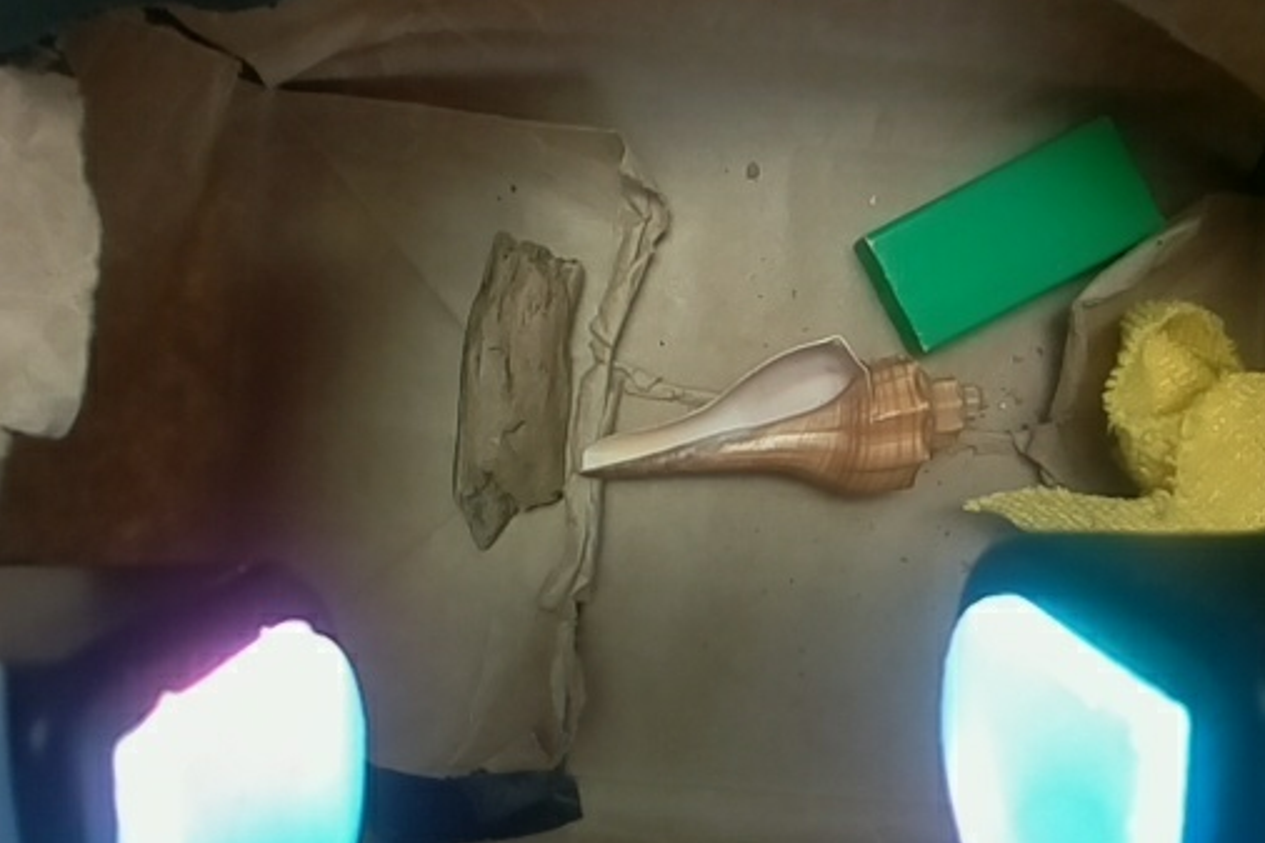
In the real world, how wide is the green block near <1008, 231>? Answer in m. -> about 0.029 m
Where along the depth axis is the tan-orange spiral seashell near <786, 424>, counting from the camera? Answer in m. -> about 0.172 m
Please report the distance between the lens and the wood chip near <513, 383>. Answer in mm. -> about 178 mm
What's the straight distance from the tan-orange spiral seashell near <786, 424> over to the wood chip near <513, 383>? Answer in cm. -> about 5.8 cm
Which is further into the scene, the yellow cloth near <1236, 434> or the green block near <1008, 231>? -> the green block
